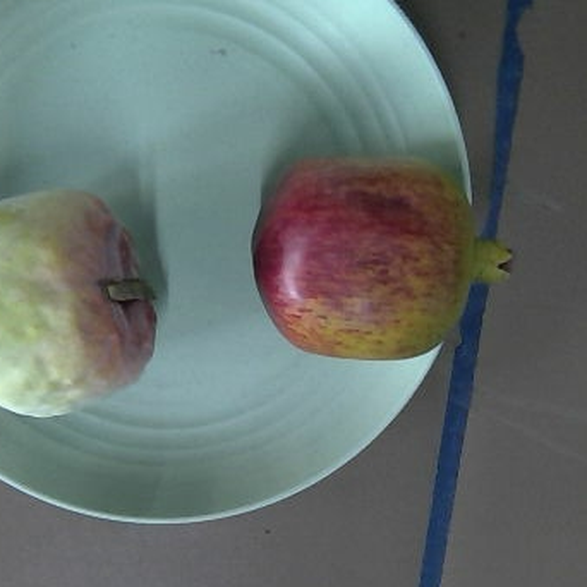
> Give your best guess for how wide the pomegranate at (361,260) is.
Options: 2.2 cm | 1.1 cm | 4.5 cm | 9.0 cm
9.0 cm
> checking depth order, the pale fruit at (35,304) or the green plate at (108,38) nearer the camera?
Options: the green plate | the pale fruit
the pale fruit
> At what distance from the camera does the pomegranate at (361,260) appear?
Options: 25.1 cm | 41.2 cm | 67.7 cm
25.1 cm
